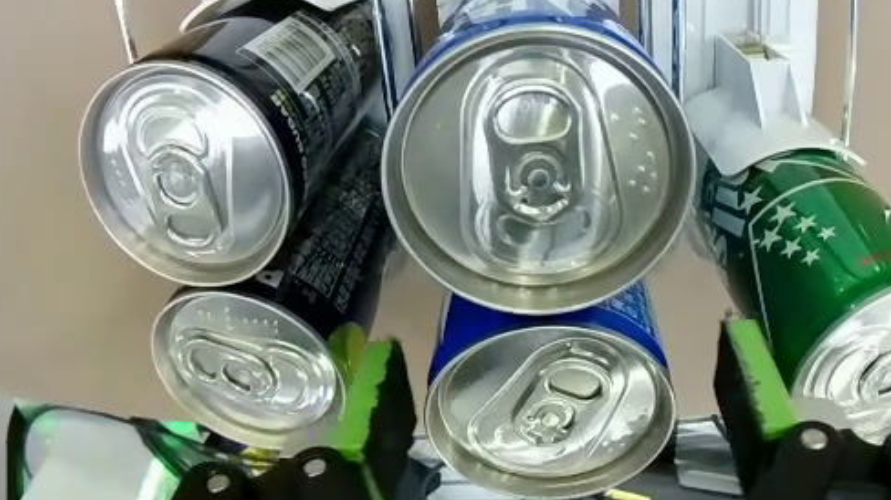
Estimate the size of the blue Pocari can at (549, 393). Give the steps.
True size ≈ 4.9 cm
Edge pixels: (428, 402), (670, 386)
Apparent size = √((670 - 428)² + (402 - 386)²) = 243 px
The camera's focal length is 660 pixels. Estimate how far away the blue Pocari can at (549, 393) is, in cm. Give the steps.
Distance = focal length · true size / apparent size = 660 · 4.9 / 243 = 13.3 cm
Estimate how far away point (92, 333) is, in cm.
30.6
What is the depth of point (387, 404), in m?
0.127
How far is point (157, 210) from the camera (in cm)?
12.9
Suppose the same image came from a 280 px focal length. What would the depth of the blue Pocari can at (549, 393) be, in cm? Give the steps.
Distance = focal length · true size / apparent size = 280 · 4.9 / 243 = 5.6 cm
